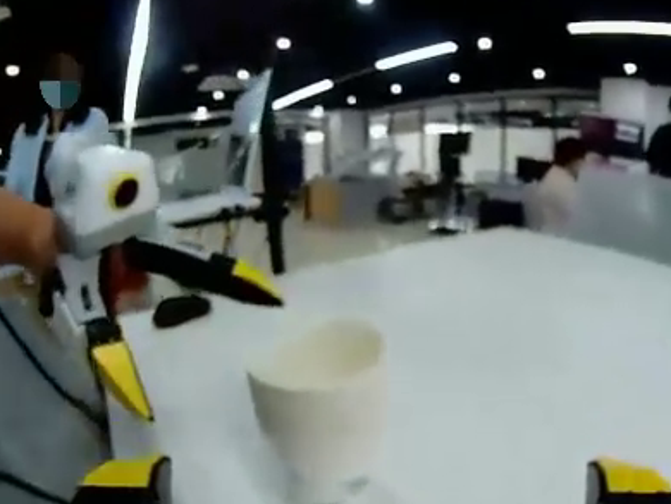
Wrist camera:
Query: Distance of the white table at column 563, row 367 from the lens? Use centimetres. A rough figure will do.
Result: 32 cm
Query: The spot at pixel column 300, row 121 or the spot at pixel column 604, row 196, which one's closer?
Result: the spot at pixel column 604, row 196
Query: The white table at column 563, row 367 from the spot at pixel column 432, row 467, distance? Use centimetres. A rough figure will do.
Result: 21 cm
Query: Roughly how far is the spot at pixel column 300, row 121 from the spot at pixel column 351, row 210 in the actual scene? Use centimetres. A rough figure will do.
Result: 183 cm
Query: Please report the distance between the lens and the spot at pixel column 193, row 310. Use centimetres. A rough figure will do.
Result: 53 cm
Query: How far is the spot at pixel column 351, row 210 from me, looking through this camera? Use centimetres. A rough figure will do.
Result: 564 cm
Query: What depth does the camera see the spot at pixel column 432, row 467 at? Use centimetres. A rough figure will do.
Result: 22 cm
